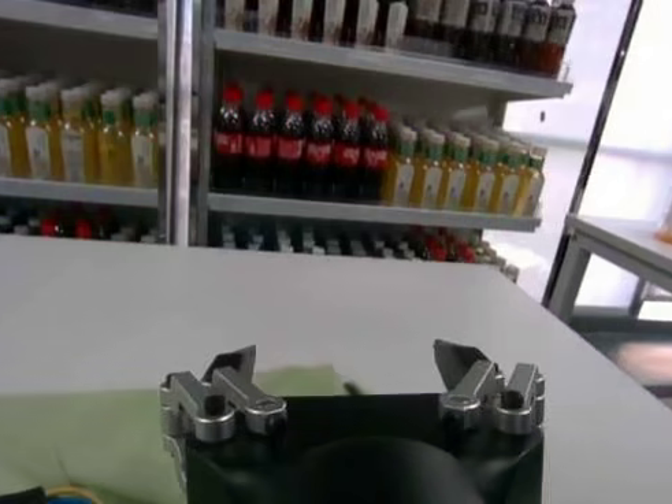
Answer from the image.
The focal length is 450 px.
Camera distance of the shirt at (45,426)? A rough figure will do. 27 cm
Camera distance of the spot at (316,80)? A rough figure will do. 133 cm
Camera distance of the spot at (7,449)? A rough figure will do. 25 cm
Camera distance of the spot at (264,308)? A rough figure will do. 44 cm
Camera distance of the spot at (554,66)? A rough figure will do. 115 cm
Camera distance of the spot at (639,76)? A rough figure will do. 179 cm
